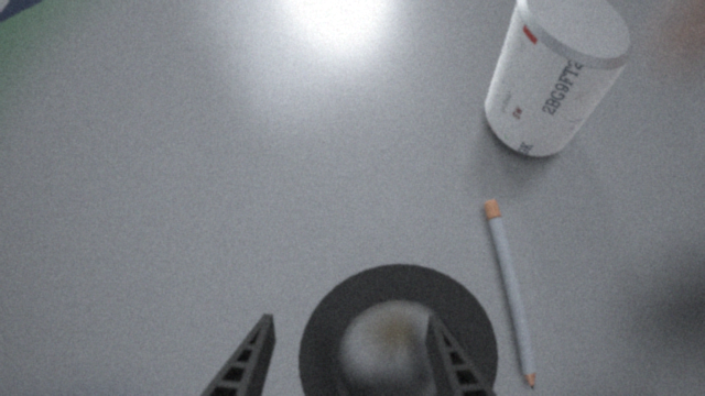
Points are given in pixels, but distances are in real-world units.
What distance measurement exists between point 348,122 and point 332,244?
95 mm

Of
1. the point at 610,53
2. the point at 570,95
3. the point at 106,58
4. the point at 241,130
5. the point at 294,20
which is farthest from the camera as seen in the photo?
the point at 106,58

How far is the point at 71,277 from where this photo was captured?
0.25 metres

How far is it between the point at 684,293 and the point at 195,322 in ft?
1.23

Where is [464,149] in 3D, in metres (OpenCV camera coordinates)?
(0.082, -0.036, 0.255)

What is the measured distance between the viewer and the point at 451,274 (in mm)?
225

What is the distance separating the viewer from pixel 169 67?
1.061 ft

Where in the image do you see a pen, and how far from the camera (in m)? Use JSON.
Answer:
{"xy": [512, 292], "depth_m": 0.207}

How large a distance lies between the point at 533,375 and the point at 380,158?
0.18 meters

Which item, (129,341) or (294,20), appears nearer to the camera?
(129,341)

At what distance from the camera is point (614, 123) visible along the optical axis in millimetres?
249

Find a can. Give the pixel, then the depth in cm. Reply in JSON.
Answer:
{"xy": [554, 72], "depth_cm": 16.4}

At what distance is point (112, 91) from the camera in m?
0.33

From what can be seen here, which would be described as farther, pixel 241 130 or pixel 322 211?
pixel 241 130

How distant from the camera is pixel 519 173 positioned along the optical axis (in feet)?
0.80

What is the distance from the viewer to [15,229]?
282mm

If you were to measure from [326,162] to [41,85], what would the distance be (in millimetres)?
453

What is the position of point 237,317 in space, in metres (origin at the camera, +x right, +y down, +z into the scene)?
(-0.078, 0.081, 0.230)

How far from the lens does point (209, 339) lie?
22.6 cm
